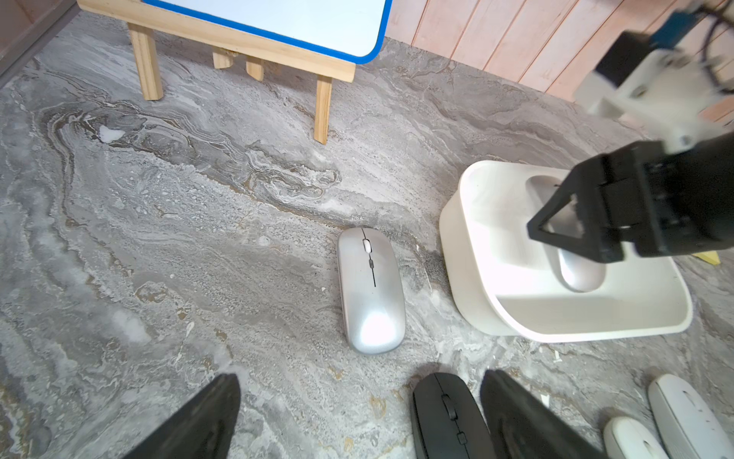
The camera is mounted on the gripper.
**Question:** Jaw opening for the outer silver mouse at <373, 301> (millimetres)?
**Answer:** 54 millimetres

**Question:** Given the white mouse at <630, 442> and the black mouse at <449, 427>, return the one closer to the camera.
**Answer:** the black mouse

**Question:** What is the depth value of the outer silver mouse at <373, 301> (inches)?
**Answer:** 8.5 inches

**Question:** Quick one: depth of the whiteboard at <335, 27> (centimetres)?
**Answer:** 22.4 centimetres

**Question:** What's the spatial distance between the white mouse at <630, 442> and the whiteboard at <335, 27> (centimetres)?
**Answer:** 43.4 centimetres

